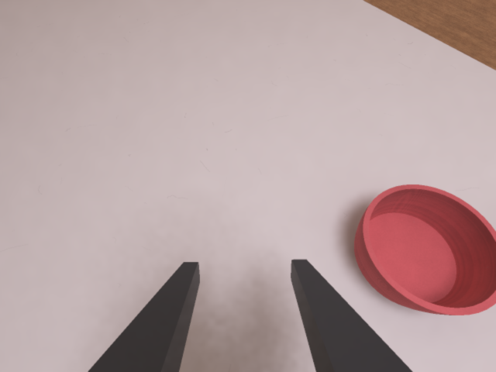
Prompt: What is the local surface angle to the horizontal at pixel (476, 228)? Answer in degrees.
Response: 86°

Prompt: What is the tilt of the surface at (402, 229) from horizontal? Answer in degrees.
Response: 0°

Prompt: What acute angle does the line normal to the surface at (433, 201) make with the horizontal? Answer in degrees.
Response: 5°

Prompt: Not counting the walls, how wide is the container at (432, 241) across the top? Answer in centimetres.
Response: 7 centimeters

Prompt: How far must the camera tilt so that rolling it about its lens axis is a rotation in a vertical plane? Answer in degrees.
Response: 60°

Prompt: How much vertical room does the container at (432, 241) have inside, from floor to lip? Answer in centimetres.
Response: 3 centimeters

